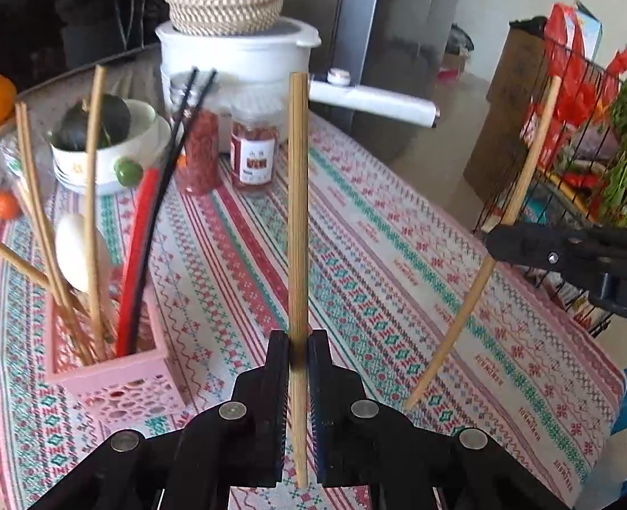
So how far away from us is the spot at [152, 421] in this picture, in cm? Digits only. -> 23.2
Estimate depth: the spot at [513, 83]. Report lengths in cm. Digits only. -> 91.7
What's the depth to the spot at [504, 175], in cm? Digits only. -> 105.4
